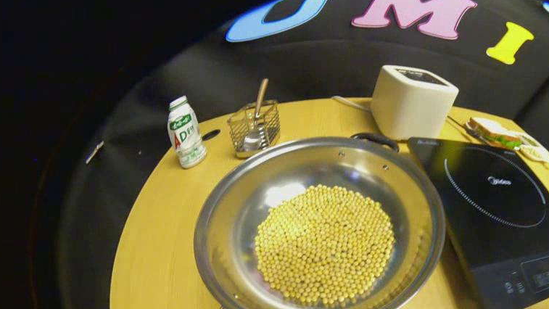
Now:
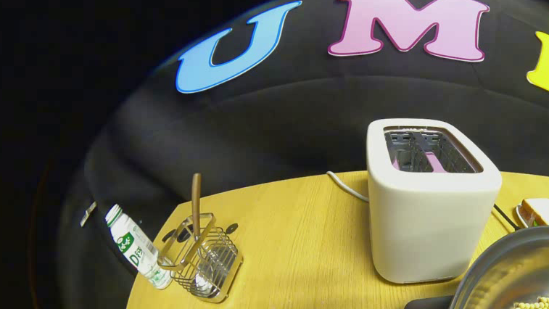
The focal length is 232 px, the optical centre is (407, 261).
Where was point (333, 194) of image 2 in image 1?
[340, 108]
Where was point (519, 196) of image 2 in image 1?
[468, 116]
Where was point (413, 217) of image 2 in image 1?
[415, 100]
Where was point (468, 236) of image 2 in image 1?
[439, 117]
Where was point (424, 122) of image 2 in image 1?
[414, 69]
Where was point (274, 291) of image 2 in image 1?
hidden
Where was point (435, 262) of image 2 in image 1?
[420, 130]
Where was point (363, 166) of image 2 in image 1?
[353, 97]
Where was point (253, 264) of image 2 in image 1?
[289, 138]
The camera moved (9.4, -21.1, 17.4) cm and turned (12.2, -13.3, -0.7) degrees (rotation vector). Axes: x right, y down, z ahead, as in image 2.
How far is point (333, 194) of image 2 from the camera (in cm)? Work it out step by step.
In image 1: (340, 108)
Lens distortion: too large to triangulate
Depth ≈ 42.4 cm
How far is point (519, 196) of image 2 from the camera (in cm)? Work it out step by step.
In image 1: (468, 116)
Lens distortion: too large to triangulate
Depth ≈ 43.7 cm
